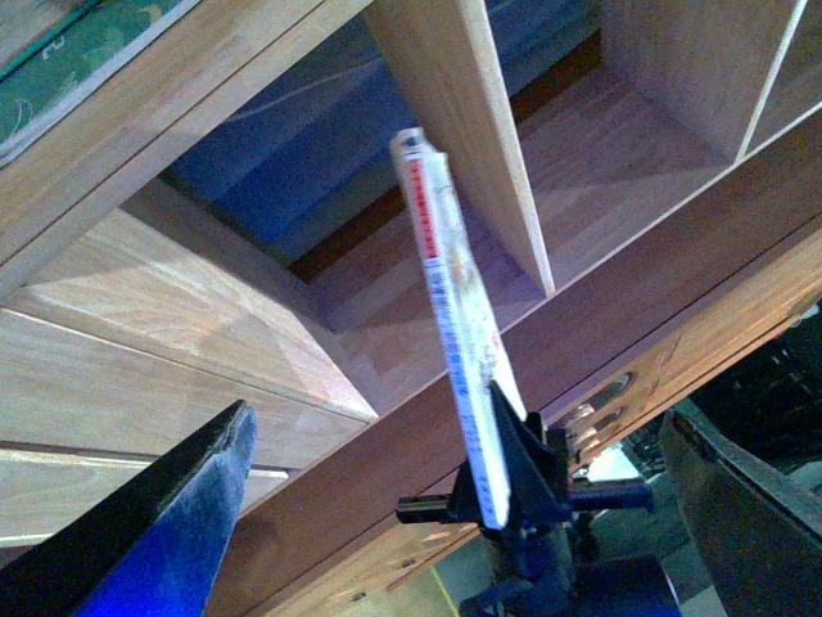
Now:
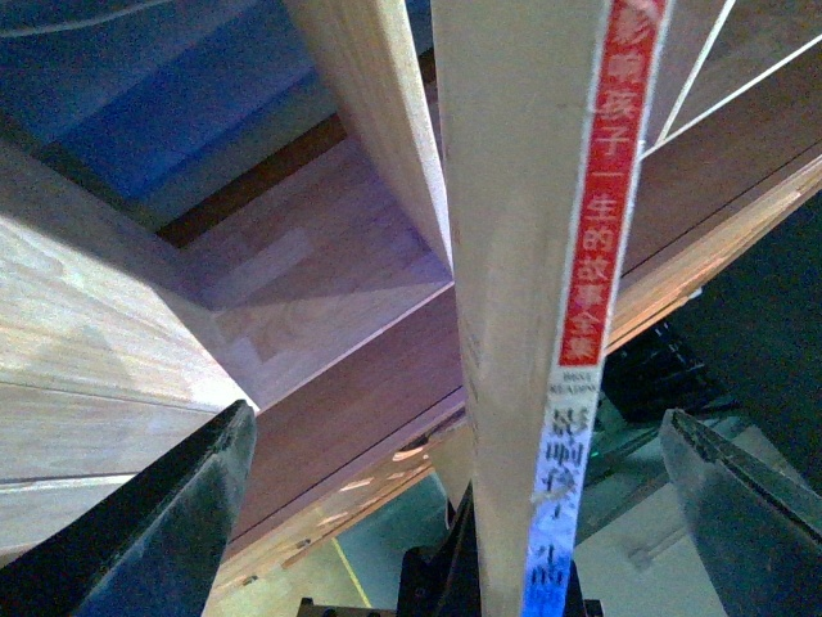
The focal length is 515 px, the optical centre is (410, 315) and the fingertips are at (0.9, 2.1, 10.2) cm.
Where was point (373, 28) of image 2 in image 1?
[474, 84]
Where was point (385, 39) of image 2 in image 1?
[484, 90]
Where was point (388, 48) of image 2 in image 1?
[486, 97]
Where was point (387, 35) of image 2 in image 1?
[485, 86]
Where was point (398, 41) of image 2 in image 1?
[494, 89]
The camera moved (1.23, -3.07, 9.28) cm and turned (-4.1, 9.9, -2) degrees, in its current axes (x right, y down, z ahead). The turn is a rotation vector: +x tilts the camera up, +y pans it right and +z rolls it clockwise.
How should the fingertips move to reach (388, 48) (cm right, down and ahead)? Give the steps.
Match in image 1: (486, 97)
Lens distortion: small, but the parallax is too slight for a reliable depth
Depth by eye: about 28.9 cm
Right of the camera: about -1.3 cm
Down from the camera: about -15.2 cm
From the fingertips = (right, down, depth) - fingertips = (-1.3, -15.2, 28.9) - (0.9, 2.1, 10.2) = (-2.2, -17.3, 18.7) cm
Between the fingers? no
